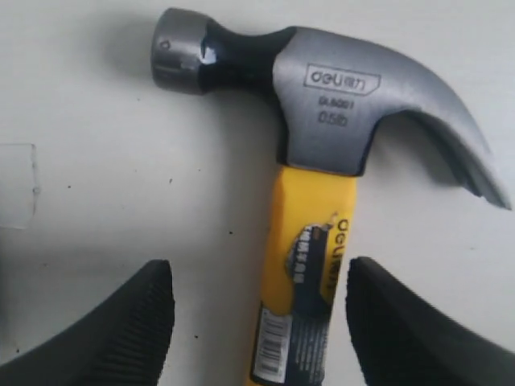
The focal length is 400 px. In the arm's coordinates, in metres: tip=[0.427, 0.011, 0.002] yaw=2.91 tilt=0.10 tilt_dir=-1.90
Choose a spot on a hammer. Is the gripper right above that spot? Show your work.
Hammer: at (331, 84)
Spot straight below the gripper: (260, 283)
Gap right in the picture ≈ 0.018 m
Gap up in the picture ≈ 0.061 m
Picture right, in the arm's axes = (cos(yaw), sin(yaw)) = (cos(2.91), sin(2.91)) = (-0.973, 0.230)
Picture up, in the arm's axes = (-sin(yaw), cos(yaw)) = (-0.230, -0.973)
Move = gap right × picture right + gap up × picture up = 0.018 × (-0.973, 0.230) + 0.061 × (-0.230, -0.973) = (-0.032, -0.055) m
New position = tip + move = (0.427, 0.011) + (-0.032, -0.055) = (0.395, -0.044) m
Distance to move = √((-0.032)² + (-0.055)²) = 0.064 m
Lined up (within 0.02 m)? 0.064 ≥ 0.02, so no
